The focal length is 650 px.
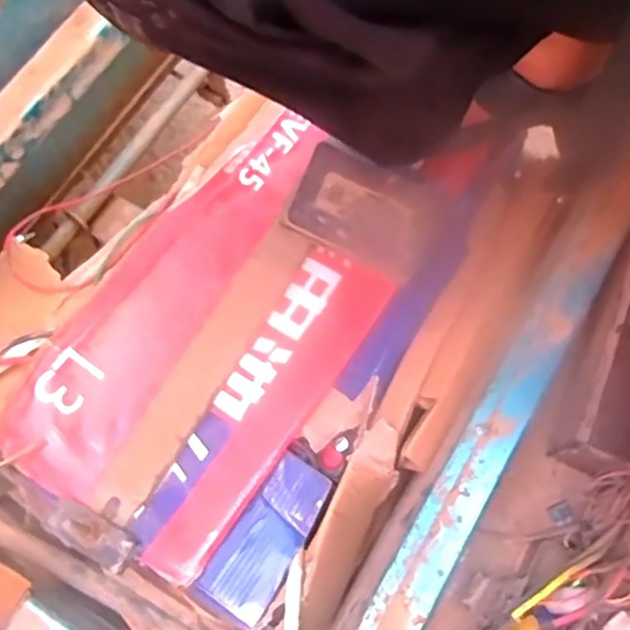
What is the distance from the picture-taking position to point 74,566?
485mm

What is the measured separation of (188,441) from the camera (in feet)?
1.74

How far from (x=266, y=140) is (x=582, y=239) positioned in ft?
0.99

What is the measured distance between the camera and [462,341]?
21.20 inches

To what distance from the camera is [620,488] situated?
19.17 inches

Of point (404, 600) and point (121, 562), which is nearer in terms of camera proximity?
point (404, 600)

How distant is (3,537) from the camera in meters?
0.48

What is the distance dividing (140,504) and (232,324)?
163 mm

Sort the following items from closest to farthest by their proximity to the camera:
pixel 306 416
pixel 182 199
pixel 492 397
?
pixel 492 397 < pixel 306 416 < pixel 182 199

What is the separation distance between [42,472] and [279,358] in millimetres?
208

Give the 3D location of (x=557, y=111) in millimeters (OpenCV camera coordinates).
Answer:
(209, -175, 559)

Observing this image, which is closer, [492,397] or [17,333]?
[492,397]

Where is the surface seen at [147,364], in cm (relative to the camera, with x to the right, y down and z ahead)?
(-14.0, 4.1, 55.1)

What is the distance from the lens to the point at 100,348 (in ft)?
1.82

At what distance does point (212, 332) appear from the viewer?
55.8cm

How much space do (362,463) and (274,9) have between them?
34.0 cm

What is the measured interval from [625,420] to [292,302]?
28.0 cm

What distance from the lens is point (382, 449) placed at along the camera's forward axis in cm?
50.6

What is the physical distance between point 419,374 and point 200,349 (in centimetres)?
18.4

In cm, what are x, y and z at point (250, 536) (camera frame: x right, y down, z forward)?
(-4.9, 17.0, 50.0)

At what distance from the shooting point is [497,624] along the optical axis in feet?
1.45

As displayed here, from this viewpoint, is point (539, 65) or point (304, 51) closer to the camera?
point (304, 51)

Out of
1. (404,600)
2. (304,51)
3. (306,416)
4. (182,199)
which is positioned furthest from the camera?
(182,199)
